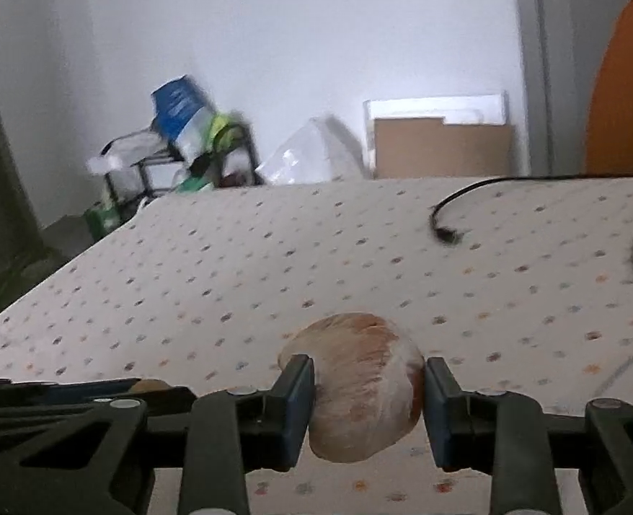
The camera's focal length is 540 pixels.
<question>Find the distance between the point at (378,244) and the peeled pinkish citrus segment @ (367,386).
1. 0.289 m 2. 0.417 m</question>
<answer>1</answer>
<question>Judging from the image, how far is the point at (594,133) from the point at (96,28)?
1. 7.688 m 2. 2.123 m 3. 4.040 m 4. 1.116 m</question>
<answer>2</answer>
<question>How far away from the viewer does the point at (443,84) sit?
1. 5.953 m 2. 11.474 m 3. 3.089 m 4. 1.603 m</question>
<answer>4</answer>
<question>How far away from the viewer does the point at (96,28) sit?
1. 2.020 m 2. 19.714 m 3. 9.225 m 4. 4.317 m</question>
<answer>1</answer>
<question>Estimate depth: the peeled pinkish citrus segment @ (367,386).
1. 0.086 m 2. 0.040 m 3. 0.125 m 4. 0.059 m</question>
<answer>3</answer>
<question>Quick one: how much further out is the point at (378,244) than the point at (391,288)?
1. 0.273 m 2. 0.127 m 3. 0.059 m 4. 0.586 m</question>
<answer>3</answer>
<question>Along the viewing direction, how far away is the point at (219,358)?
1. 0.579 m 2. 0.326 m 3. 1.831 m 4. 1.030 m</question>
<answer>2</answer>
<question>Who is nearer to the camera, the point at (408,148) or the point at (594,133)?
1. the point at (408,148) 2. the point at (594,133)</question>
<answer>2</answer>
